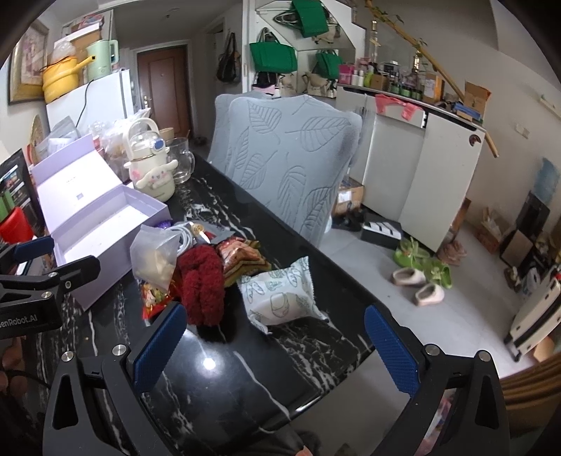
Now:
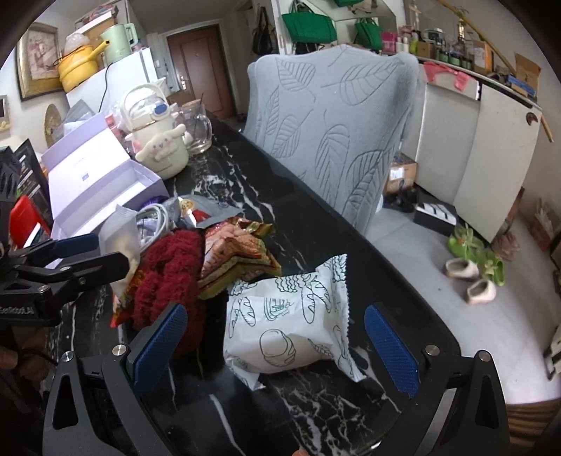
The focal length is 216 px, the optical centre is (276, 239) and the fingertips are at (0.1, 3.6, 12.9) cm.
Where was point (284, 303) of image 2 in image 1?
[277, 282]
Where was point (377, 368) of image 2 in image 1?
[335, 322]
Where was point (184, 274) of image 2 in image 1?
[217, 269]
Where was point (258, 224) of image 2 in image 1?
[249, 241]
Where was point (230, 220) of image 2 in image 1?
[232, 238]
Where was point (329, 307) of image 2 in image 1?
[303, 281]
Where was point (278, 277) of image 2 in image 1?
[269, 271]
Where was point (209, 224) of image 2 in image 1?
[218, 241]
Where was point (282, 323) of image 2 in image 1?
[280, 290]
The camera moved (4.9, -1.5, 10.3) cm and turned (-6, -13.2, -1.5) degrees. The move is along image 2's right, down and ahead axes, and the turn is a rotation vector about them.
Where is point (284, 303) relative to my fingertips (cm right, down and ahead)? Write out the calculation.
In image 1: (277, 282)
Lens distortion: small
Without the rotation = (277, 282) rotated by (6, 13.2, 1.5) degrees = (326, 260)
Shift in y = 260 - 303 = -43 px
Pixels from centre = 260 - 239 = 21 px
Depth = (focal length * move down - pixels from centre * move ahead) / shift = (216 * (-1.5) - 21 * 10.3) / (-43) = (-324 - 216.3) / (-43) = -540.3 / (-43) = 12.6 cm
Right of the camera = (x - centre x) * depth / focal length = (284 - 276) * 12.6 / 216 = 0.5 cm
Down from the camera = (y - centre y) * depth / focal length = (303 - 239) * 12.6 / 216 = 3.7 cm
Offset = (right, down, depth) - fingertips = (0.5, 3.7, 12.6) - (0.1, 3.6, 12.9) = (0.4, 0.1, -0.3) cm
Between the fingers? yes
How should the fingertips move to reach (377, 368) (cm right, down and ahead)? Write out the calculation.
In image 1: (335, 322)
Lens distortion: too large to triangulate
Depth by eye ≈ 12.3 cm
Right of the camera ≈ 7.3 cm
Down from the camera ≈ 9.3 cm
Offset = (right, down, depth) - fingertips = (7.3, 9.3, 12.3) - (0.1, 3.6, 12.9) = (7.2, 5.7, -0.6) cm
Between the fingers? no
